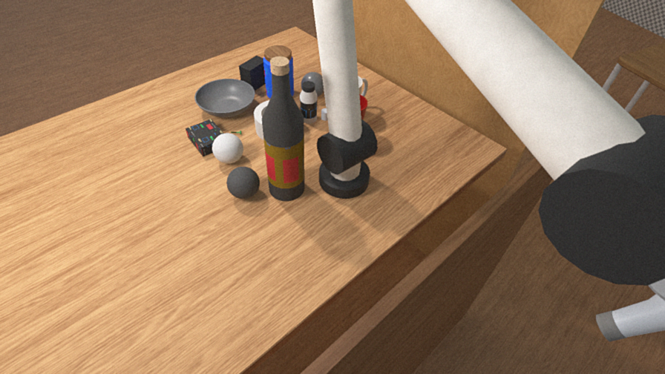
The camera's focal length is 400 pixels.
Let me know the depth of the spot at 643,363. (Unit: cm) A rough figure will do. -> 138 centimeters.
Find the real distance, not the image one, between the bowl seen at 225,97 and the box seen at 203,136. (Unit: cm) A rough figure will do. -> 19 centimeters.
I want to know how far the bottle seen at 283,136 is from the camera. (Unit: cm) A rough figure will do. -> 71 centimeters.
Which one's nearer, the bowl seen at 225,97 or the box seen at 203,136? -> The box.
Estimate the distance between the camera and the spot at 29,110. (Unit: cm) A rough figure will do. -> 216 centimeters.
